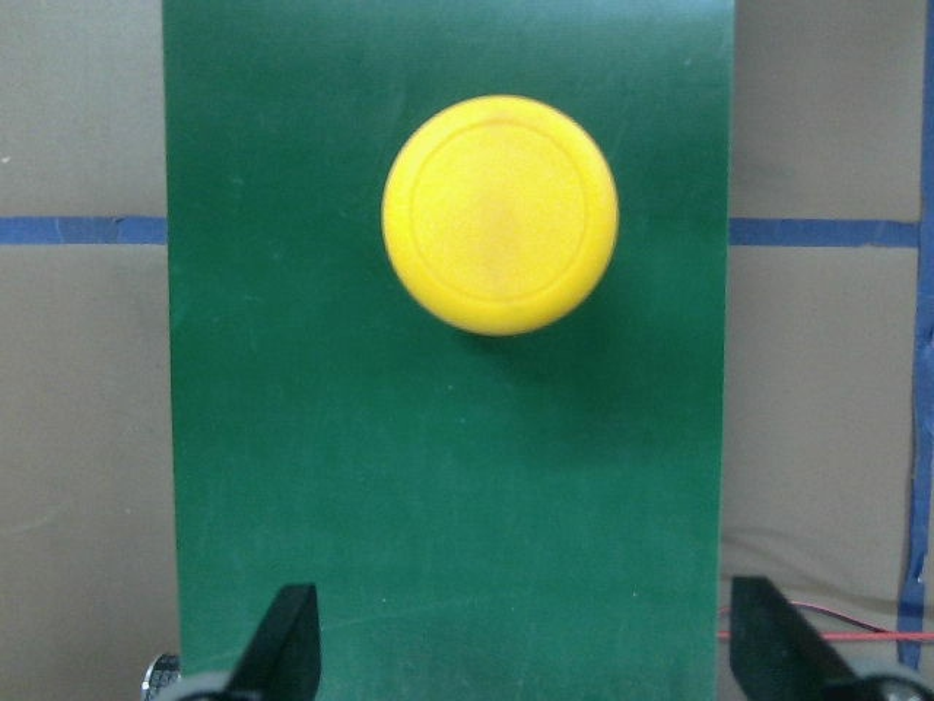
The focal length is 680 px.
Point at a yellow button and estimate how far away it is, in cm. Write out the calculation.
Location: (499, 215)
Edges: (499, 95), (499, 335)
Size in the image = 335 - 95 = 240 px
Physical size ≈ 4.8 cm
Distance from the camera = focal length × physical size / size in the image = 680 × 4.8 / 240 = 13.6 cm
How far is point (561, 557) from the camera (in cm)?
18.6
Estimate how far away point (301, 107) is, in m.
0.18
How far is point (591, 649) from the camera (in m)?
0.19
